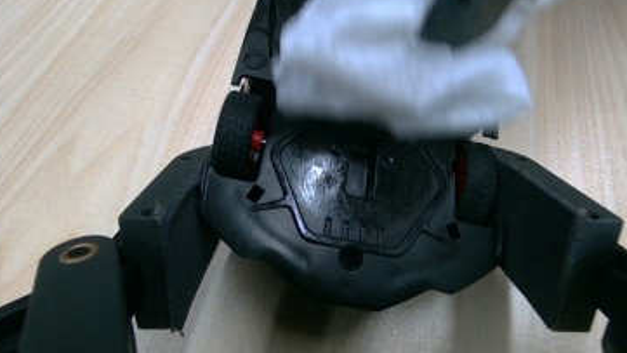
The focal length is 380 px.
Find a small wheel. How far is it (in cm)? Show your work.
Pixel: (237, 131)
Opposite edges: (229, 176), (246, 94)
Size in the image = √((246 − 229)² + (176 − 94)²) = 84 px
Actual size ≈ 1.8 cm
Depth = focal length × actual size ÷ size in the image = 380 × 1.8 ÷ 84 = 8.1 cm
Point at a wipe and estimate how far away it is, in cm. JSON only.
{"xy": [358, 72], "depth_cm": 7.2}
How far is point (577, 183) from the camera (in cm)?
10.9
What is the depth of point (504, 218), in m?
0.076
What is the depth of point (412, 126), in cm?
7.7
